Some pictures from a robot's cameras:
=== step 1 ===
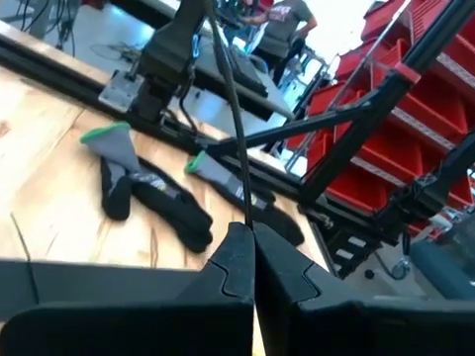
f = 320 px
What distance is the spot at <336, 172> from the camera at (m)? About 0.66 m.
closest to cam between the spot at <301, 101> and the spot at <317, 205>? The spot at <317, 205>.
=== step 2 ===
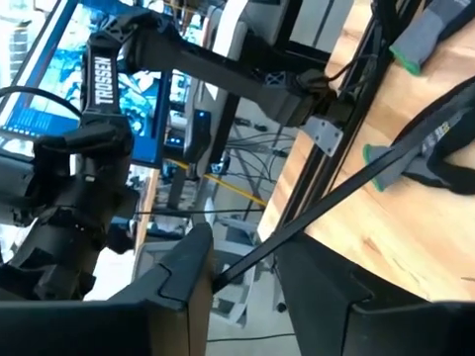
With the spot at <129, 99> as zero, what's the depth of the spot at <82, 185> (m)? About -0.68 m.
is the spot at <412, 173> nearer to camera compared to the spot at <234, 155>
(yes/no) Yes.
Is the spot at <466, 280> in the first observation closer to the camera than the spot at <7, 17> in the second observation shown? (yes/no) Yes.
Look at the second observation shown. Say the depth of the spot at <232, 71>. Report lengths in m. About 0.50 m.
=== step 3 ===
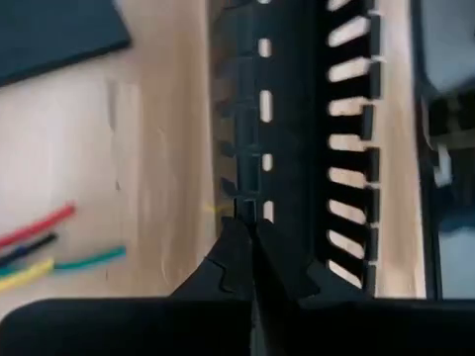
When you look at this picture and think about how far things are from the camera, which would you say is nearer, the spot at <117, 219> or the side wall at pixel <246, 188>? The side wall at pixel <246, 188>.
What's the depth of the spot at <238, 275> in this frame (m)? About 0.07 m.
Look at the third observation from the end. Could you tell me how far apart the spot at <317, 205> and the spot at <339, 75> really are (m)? About 2.13 m.
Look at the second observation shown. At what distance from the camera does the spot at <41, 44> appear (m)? About 0.94 m.
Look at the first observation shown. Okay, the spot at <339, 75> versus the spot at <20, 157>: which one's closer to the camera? The spot at <20, 157>.
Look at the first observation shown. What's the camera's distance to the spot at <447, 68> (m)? About 1.78 m.
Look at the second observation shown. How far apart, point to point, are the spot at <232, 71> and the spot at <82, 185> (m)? About 0.31 m.
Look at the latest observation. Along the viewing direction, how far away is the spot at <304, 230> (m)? About 0.14 m.
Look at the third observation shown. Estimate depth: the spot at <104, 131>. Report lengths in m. About 0.18 m.
